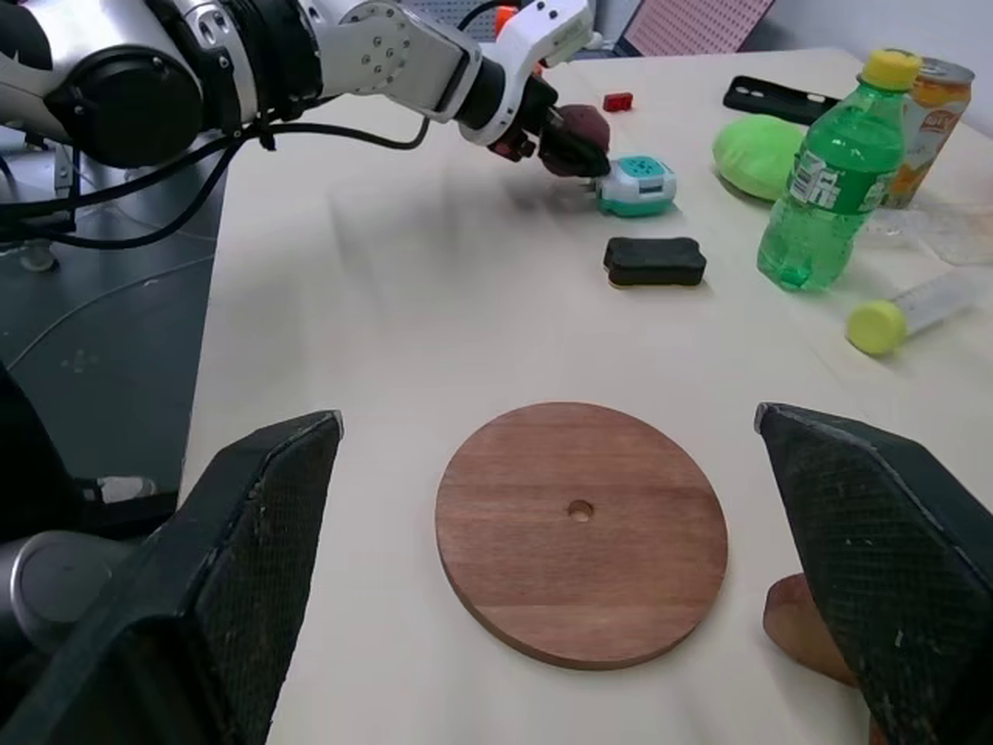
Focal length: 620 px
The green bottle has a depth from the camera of 38.2 centimeters.
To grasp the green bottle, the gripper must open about 6.1 centimeters.
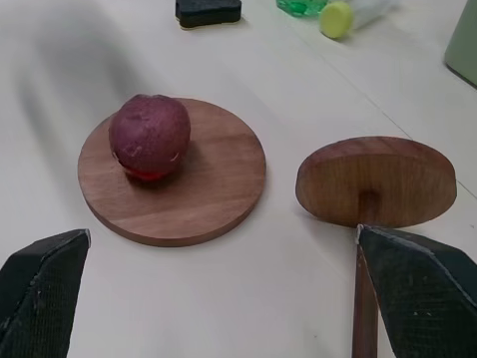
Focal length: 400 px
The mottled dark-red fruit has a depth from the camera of 25.1 centimeters.
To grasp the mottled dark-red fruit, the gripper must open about 5.3 centimeters.
